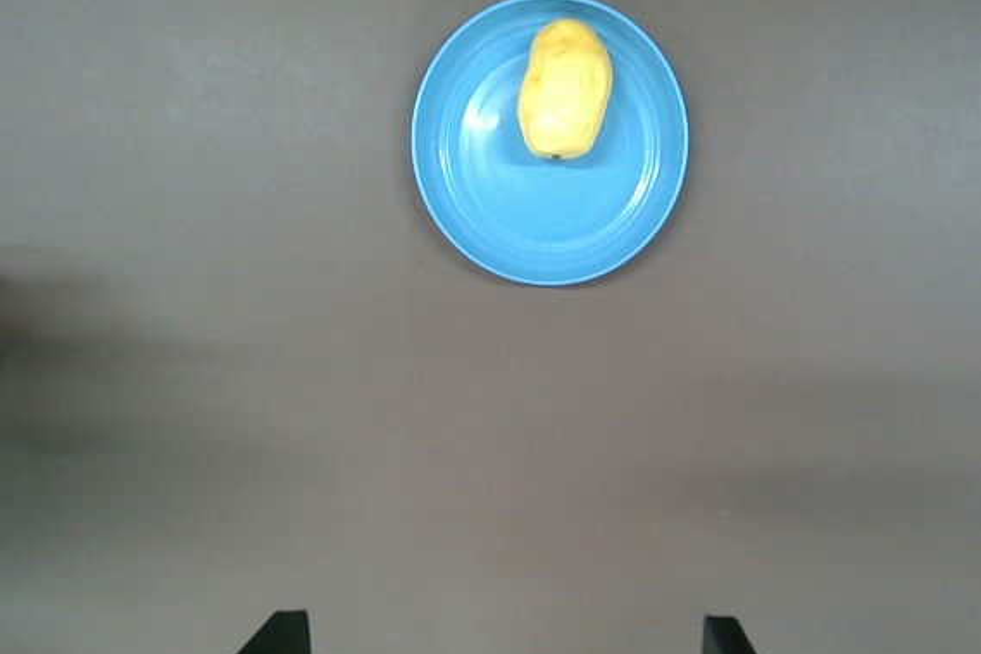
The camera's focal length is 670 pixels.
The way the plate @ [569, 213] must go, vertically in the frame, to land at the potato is up.
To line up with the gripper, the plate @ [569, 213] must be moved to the left in this image.
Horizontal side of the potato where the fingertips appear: left
